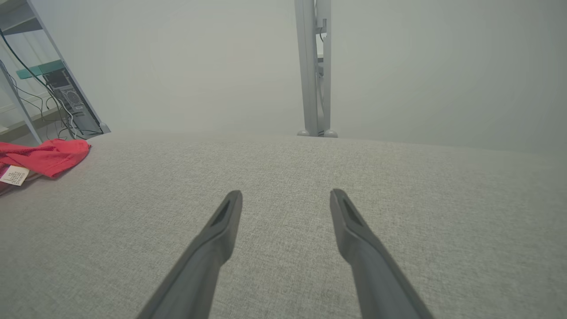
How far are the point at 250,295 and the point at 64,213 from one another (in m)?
0.254

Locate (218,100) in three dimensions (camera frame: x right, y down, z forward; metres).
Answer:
(-0.203, -0.242, 0.692)

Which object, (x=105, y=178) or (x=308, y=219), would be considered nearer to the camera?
(x=308, y=219)

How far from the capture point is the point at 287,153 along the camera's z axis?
29.8 cm

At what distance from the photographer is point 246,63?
584 millimetres

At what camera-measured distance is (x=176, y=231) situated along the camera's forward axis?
198mm

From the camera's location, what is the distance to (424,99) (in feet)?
1.594

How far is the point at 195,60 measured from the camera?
2.072ft

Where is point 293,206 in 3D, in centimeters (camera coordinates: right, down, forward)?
(1.1, 2.7, 20.7)

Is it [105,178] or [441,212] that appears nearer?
[441,212]

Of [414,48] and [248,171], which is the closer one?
[248,171]

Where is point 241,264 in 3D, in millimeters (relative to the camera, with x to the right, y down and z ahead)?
(-30, 65, 163)

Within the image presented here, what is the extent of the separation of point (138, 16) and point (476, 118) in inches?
36.10

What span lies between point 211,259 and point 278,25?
570mm

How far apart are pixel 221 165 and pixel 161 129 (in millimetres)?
753

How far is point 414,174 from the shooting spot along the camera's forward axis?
22.9 cm

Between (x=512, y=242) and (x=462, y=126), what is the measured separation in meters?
0.447

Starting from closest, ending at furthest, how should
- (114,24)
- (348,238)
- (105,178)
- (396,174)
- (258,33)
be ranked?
(348,238) → (396,174) → (105,178) → (258,33) → (114,24)

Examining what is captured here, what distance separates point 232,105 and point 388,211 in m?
0.608

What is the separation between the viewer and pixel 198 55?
61.9 cm

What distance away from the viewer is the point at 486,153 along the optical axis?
25.4cm

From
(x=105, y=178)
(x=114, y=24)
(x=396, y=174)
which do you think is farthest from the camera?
(x=114, y=24)

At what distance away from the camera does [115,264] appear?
179 millimetres
